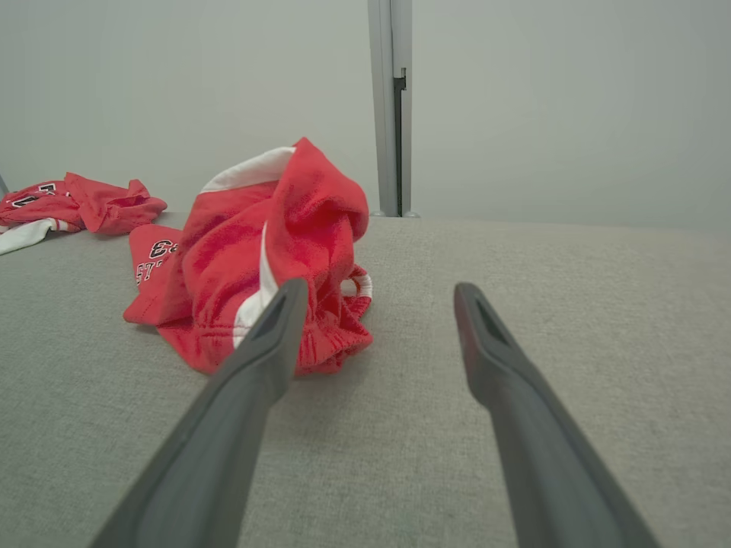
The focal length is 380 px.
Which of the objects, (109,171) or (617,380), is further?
(109,171)

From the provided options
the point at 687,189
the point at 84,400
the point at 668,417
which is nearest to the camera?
the point at 668,417

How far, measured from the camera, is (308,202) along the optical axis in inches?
6.30

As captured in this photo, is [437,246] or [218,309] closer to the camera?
[218,309]

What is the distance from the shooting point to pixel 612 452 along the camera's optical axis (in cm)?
17.8

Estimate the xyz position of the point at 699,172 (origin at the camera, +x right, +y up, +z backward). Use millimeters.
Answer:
(538, 164, -558)

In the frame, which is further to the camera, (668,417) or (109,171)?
(109,171)

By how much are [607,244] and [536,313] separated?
154 mm

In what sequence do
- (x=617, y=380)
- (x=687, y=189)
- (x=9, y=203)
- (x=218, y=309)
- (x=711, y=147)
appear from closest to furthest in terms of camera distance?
(x=218, y=309) < (x=617, y=380) < (x=9, y=203) < (x=711, y=147) < (x=687, y=189)

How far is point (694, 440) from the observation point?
17.8cm

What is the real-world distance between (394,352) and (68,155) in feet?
3.265

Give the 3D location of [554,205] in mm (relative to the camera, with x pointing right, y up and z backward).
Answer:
(342, 125, -654)

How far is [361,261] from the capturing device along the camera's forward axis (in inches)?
13.71

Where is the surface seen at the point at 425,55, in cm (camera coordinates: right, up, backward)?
(9.5, 35.0, -58.5)

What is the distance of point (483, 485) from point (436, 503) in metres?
0.024

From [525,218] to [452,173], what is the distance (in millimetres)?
161

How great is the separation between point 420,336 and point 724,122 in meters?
0.626

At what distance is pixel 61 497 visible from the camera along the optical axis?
0.626 ft

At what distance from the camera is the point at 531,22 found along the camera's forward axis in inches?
20.52

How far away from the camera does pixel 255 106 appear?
27.50 inches

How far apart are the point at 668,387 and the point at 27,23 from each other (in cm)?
113.2

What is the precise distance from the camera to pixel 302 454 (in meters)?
0.195

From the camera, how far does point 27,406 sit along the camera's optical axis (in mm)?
238
